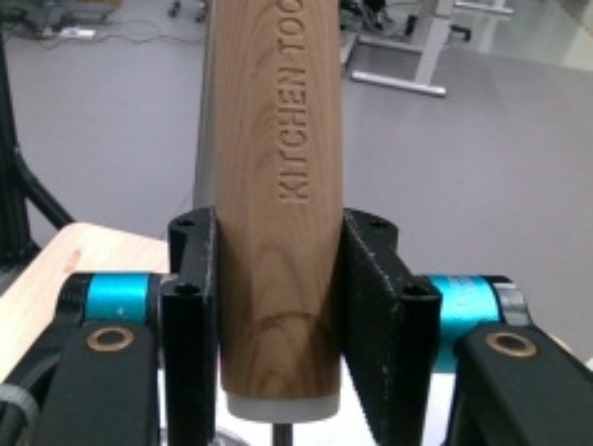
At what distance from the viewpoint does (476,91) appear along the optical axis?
3.21 m

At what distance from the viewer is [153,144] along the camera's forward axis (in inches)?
83.20

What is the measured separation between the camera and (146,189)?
5.987 feet

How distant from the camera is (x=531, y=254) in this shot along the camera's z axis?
1.88 m

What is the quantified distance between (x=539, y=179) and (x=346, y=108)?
2.942 feet

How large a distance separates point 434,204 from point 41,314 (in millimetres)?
1701

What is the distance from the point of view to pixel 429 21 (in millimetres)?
3018

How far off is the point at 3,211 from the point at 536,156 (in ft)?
7.21

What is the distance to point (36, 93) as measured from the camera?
2.33 metres

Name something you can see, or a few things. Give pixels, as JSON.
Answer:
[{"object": "wooden handle", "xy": [276, 179]}]

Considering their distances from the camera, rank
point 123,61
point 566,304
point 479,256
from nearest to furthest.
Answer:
point 566,304
point 479,256
point 123,61

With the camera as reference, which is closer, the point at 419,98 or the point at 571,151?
the point at 571,151

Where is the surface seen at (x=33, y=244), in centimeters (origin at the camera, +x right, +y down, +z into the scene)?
(-74.2, 6.0, 144.7)

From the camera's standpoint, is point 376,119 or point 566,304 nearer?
point 566,304

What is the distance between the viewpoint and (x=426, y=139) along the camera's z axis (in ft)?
8.27

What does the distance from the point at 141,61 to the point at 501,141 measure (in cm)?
186.6

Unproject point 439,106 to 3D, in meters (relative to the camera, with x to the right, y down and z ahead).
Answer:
(0.721, -0.600, 2.916)

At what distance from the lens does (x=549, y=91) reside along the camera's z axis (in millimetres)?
3384
